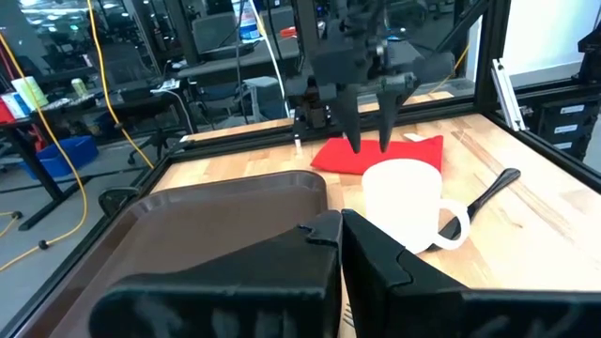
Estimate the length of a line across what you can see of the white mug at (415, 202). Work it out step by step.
Physical size ≈ 10.8 cm
Endpoints: (411, 160), (421, 251)
Size in pixels = √((421 - 411)² + (251 - 160)²) = 92 px
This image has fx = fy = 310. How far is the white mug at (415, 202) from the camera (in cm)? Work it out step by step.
Distance from the camera = focal length · physical size / size in pixels = 310 · 10.8 / 92 = 36.4 cm
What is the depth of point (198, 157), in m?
0.721
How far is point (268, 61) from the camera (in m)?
0.947
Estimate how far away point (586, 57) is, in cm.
63.9
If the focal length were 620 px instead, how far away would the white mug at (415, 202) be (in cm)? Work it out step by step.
Distance from the camera = focal length · physical size / size in pixels = 620 · 10.8 / 92 = 72.8 cm
